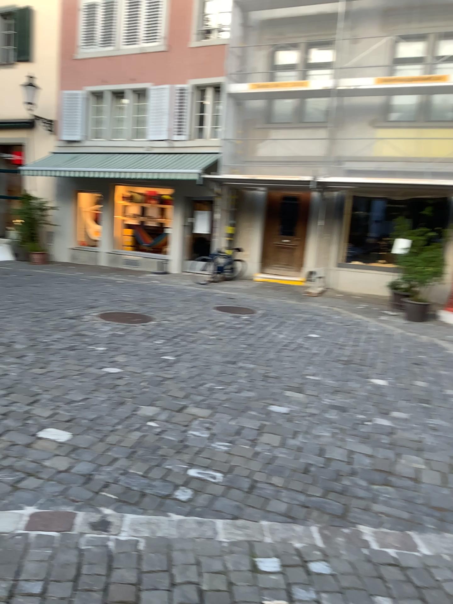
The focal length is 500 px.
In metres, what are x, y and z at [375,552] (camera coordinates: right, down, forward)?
(0.66, 1.14, 2.22)

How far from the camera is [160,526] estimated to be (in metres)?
2.24

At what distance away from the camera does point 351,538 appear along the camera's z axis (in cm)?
231

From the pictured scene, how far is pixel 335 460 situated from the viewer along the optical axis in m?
3.07

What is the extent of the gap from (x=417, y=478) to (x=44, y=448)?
7.14 ft

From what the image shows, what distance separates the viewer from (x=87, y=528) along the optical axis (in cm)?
217

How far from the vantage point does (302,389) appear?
14.5ft

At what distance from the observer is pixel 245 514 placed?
2.41m

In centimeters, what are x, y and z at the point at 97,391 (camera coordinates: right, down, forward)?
(-99, 74, 384)

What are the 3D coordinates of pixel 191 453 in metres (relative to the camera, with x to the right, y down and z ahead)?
(-0.21, 0.94, 2.99)

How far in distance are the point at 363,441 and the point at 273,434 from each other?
2.01 ft

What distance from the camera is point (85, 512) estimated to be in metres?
2.30

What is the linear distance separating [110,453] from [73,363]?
1781 millimetres

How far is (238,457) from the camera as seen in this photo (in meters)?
2.99

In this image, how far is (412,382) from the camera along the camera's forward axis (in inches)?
195

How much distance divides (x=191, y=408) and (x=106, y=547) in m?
1.70
